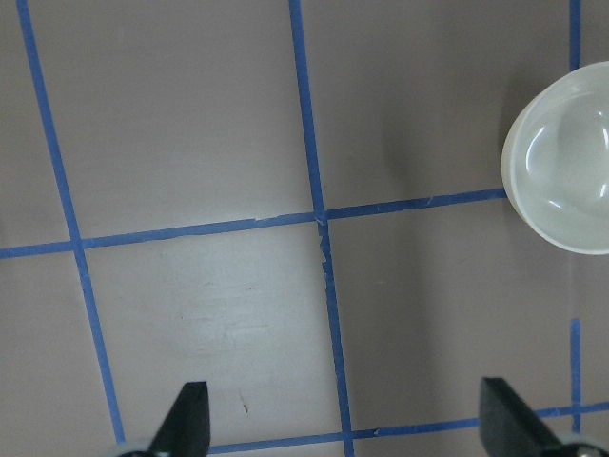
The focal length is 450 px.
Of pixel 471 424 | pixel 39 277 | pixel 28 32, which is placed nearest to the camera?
pixel 28 32

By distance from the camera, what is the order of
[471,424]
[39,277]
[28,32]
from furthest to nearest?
[471,424] > [39,277] > [28,32]

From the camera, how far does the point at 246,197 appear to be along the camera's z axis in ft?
1.397

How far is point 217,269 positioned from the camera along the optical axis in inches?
17.44

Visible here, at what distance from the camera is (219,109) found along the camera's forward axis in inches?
15.99

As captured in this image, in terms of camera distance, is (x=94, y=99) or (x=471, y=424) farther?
(x=471, y=424)

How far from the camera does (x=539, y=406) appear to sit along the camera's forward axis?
18.80 inches

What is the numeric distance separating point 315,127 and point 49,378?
1.261ft

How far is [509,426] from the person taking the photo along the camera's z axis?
11.8 cm

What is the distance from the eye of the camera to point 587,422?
48.1 cm

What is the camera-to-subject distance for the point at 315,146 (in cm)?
41.4

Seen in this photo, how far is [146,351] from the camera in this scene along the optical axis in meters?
0.464

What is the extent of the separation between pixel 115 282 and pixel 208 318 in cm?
9.9

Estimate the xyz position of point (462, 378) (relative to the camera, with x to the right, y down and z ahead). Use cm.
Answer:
(15.9, 16.0, 47.0)

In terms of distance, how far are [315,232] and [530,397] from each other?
0.293 m

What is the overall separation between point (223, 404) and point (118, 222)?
22.0cm

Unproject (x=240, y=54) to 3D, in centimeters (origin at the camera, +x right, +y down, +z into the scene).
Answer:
(-6.4, -15.3, 39.5)

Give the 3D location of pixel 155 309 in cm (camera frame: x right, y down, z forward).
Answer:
(-16.0, 8.4, 45.3)

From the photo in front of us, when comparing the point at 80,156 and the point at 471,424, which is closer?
the point at 80,156

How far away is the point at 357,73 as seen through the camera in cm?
39.8

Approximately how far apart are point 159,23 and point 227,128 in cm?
10.6

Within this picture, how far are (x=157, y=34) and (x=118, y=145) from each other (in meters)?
0.106

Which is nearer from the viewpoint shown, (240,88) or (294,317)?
(240,88)
